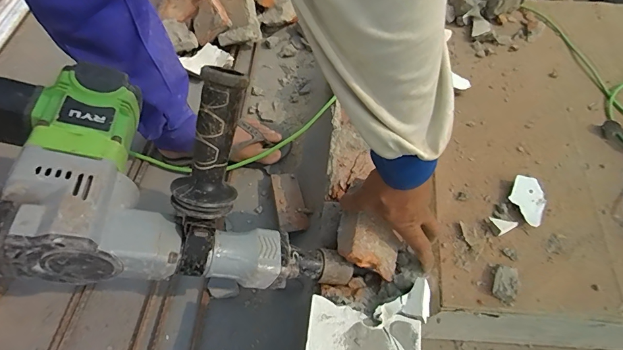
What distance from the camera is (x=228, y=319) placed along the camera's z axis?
599mm

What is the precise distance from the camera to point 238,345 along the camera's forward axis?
58.1cm

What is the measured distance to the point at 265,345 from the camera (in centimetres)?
57.7

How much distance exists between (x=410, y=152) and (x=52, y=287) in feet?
2.045

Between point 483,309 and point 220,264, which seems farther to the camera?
point 483,309

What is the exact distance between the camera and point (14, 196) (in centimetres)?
33.9

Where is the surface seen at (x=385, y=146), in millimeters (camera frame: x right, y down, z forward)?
(64, -25, 327)

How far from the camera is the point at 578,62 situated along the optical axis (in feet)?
3.343

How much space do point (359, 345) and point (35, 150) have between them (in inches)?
14.51

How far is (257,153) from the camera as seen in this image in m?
0.722

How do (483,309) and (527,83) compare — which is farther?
(527,83)

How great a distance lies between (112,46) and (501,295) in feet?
2.519

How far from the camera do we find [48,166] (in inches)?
13.72

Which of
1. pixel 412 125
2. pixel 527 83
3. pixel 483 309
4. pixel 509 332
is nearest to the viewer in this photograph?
pixel 412 125

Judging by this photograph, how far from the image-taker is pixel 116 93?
43.2 cm

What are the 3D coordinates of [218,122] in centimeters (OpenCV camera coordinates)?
(-8.5, -4.8, 34.6)

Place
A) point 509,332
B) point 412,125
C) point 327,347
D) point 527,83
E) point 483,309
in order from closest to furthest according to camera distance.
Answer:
point 412,125 → point 327,347 → point 483,309 → point 509,332 → point 527,83

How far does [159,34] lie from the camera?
569 mm

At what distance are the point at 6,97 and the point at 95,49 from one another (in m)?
0.162

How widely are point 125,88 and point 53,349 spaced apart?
42.1 centimetres

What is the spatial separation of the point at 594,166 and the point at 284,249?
0.809 meters

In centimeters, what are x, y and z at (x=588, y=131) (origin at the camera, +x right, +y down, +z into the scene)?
(66.7, -10.4, 91.3)
